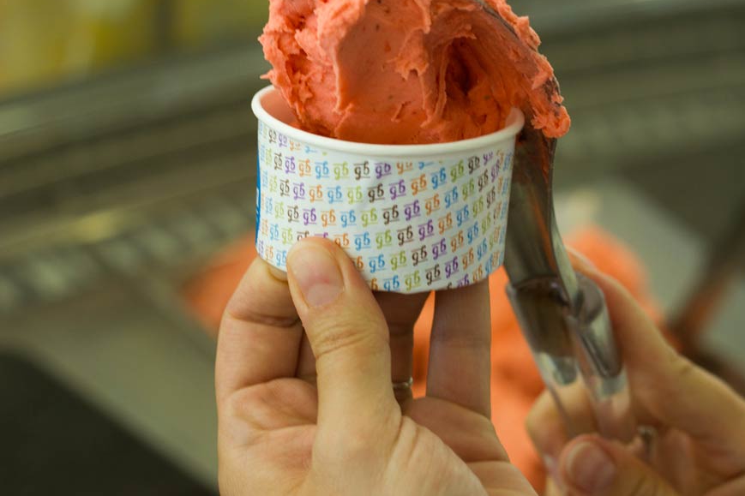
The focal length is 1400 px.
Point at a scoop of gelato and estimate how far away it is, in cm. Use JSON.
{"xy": [401, 47], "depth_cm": 39.1}
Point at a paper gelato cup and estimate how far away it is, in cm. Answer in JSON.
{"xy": [384, 201], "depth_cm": 38.3}
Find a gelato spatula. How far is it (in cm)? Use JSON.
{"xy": [552, 276], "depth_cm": 44.0}
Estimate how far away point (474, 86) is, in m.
0.412
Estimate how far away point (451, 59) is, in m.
0.412
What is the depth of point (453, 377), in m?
0.443
